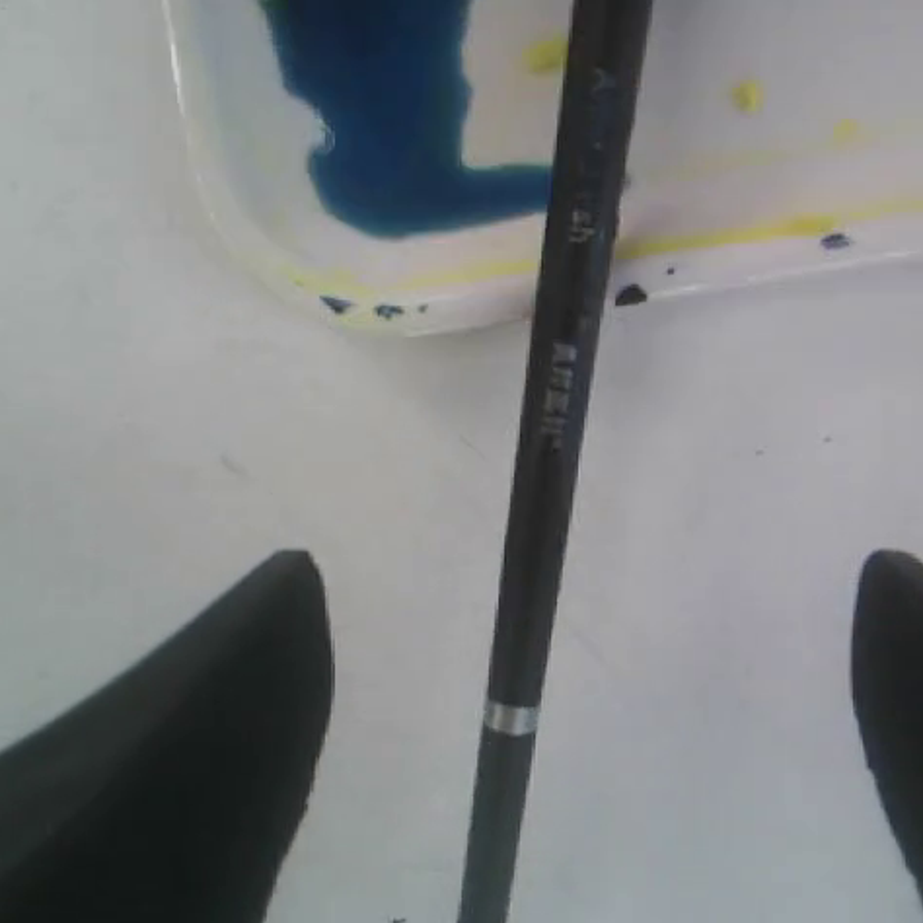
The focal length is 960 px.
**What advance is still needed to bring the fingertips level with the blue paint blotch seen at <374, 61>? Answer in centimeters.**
7.8 cm

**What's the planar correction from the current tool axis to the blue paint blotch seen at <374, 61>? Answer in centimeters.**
3.5 cm left, then 7.2 cm up

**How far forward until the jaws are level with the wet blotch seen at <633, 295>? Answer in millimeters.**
70 mm

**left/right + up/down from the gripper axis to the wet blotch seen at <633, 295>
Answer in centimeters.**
1.1 cm right, then 3.2 cm up

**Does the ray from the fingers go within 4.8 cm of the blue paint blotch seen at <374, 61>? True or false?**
false

